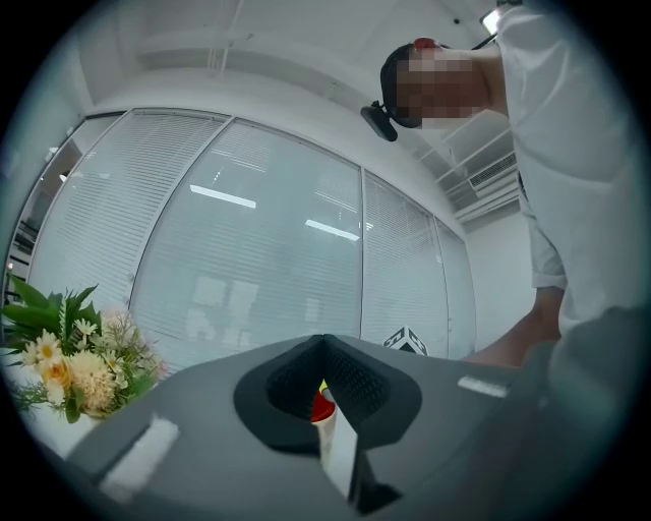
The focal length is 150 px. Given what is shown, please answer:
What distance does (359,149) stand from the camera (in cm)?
129.7

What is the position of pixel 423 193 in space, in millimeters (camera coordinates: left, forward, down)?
(-1218, 1655, -836)

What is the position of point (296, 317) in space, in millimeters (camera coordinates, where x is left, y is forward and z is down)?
(135, 657, 259)

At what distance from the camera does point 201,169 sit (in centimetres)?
61.8

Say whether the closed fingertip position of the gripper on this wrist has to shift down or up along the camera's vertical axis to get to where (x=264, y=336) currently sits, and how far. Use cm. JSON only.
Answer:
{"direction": "down", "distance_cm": 26.5}

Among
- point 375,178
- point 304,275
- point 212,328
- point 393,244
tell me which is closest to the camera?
point 212,328

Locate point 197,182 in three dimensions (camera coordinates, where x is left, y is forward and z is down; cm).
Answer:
(65.5, 59.6, -39.6)

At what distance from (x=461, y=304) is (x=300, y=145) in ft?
7.294

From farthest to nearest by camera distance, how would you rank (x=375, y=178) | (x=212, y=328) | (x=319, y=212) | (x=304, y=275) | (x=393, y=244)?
(x=375, y=178)
(x=393, y=244)
(x=319, y=212)
(x=304, y=275)
(x=212, y=328)

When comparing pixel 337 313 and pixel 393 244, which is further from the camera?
pixel 393 244

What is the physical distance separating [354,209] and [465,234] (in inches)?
95.31

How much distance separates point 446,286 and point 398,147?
1.984m

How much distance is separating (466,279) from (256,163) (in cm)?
254.9

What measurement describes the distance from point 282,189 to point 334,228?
37.0 cm

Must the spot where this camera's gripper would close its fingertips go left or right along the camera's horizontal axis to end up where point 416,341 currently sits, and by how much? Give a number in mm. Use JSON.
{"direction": "right", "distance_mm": 140}

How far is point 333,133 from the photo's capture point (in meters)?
1.194

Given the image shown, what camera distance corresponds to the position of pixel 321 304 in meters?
0.726

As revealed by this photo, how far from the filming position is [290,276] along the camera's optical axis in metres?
0.698

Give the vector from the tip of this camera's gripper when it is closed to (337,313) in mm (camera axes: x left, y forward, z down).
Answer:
(-45, 636, 216)

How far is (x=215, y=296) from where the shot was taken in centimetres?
53.4

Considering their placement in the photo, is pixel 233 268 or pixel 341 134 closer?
pixel 233 268

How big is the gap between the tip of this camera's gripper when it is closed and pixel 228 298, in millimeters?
614

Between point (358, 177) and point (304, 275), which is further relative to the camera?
point (358, 177)

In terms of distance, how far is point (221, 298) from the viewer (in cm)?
54.3

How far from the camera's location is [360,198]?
1063mm

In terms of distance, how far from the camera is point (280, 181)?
2.654 feet

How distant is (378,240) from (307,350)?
39.98 inches
